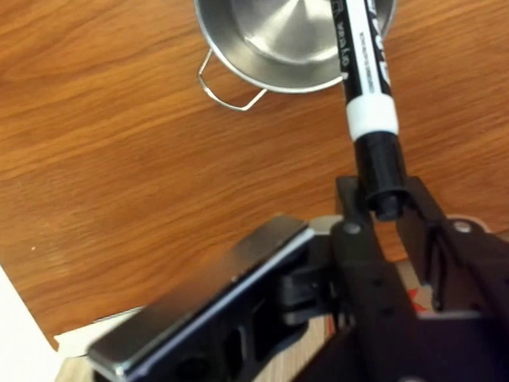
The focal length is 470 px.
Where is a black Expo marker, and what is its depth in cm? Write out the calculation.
Pixel: (370, 102)
Opposite edges: (344, 82), (388, 74)
Size in pixels = sqrt((388 - 344)**2 + (82 - 74)**2) = 45 px
True size ~ 1.6 cm
Distance from the camera = focal length * true size / size in pixels = 470 * 1.6 / 45 = 16.7 cm
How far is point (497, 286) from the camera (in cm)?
9.3
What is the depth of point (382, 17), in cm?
22.8
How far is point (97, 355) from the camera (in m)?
0.082
